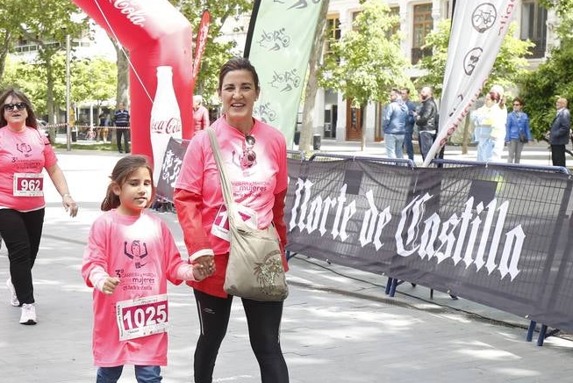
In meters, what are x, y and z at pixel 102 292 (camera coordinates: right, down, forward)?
(-0.86, 0.47, 5.26)

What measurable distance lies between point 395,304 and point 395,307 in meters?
0.17

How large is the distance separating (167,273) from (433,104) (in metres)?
20.1

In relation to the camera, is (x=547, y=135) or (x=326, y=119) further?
(x=326, y=119)

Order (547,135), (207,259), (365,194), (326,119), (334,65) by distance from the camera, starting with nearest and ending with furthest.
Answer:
(207,259), (365,194), (547,135), (334,65), (326,119)

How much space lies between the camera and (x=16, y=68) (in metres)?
73.2

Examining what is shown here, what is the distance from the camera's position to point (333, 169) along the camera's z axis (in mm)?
11753

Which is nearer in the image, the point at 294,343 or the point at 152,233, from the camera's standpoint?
the point at 152,233

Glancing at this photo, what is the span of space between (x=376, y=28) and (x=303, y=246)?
1506 inches

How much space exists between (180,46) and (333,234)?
5568 mm

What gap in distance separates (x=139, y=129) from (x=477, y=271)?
8718mm

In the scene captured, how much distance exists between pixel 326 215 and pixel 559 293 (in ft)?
13.0

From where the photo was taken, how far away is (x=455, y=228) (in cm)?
967

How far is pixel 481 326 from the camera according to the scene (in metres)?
9.17

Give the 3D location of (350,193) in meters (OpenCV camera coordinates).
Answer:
(0.63, 0.02, 11.43)

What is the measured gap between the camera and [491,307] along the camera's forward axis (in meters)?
9.39

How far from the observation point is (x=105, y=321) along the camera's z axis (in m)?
5.39

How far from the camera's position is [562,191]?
846cm

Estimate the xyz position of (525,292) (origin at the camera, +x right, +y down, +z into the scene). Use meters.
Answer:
(1.75, 0.75, 8.59)

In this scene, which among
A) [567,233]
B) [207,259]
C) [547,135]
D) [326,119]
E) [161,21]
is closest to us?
[207,259]

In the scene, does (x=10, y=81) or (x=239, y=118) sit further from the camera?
(x=10, y=81)

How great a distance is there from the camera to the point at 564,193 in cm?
841

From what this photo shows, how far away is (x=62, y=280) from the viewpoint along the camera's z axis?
1112 centimetres
